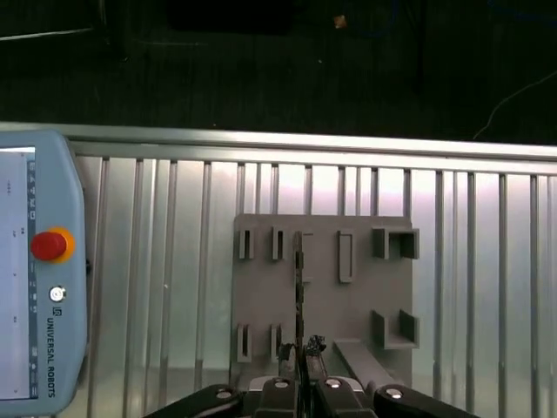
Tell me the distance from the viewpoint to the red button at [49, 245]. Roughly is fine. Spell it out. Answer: Thirty-three centimetres.
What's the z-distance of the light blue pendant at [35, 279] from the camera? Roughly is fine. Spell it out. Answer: Thirty-five centimetres.
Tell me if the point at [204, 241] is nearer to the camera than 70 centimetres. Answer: Yes.
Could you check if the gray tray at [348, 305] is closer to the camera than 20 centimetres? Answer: No.
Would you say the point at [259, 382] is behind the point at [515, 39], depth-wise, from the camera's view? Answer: No.
